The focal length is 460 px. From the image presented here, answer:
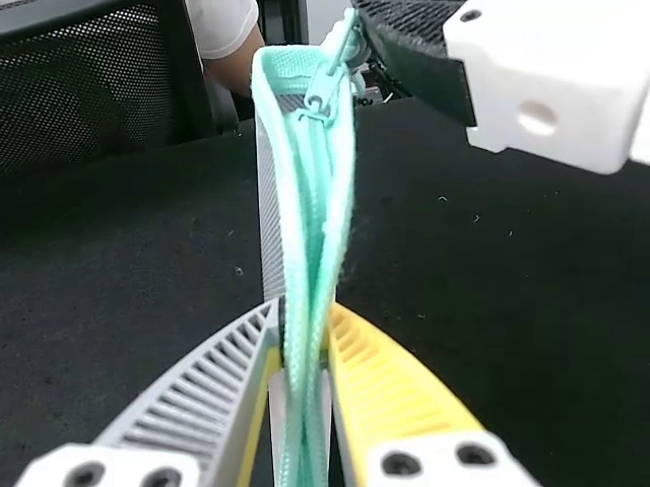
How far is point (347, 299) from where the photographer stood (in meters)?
0.319

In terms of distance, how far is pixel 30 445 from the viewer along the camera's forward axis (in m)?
0.265

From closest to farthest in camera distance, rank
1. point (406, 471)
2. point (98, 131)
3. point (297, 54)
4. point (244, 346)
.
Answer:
point (406, 471)
point (244, 346)
point (297, 54)
point (98, 131)

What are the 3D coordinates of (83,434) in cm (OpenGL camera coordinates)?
(-13.3, -11.3, -26.8)

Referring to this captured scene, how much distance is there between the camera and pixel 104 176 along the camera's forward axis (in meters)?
0.402

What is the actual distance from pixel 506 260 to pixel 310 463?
10.08 inches

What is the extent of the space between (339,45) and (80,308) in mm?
259

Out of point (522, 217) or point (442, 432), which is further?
point (522, 217)

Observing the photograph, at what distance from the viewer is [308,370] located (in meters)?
0.116

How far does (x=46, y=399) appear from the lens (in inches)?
11.10

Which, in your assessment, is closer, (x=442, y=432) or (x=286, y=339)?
(x=442, y=432)

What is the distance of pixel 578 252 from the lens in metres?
0.337

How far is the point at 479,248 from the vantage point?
343mm

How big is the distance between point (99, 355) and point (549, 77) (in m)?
0.294

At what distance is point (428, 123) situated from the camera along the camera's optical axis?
1.423 ft

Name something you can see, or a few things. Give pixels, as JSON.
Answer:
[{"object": "slider", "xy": [321, 100]}]

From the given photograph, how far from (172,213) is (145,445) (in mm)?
309

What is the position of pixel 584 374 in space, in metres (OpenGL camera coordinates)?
(0.164, -0.083, -0.281)
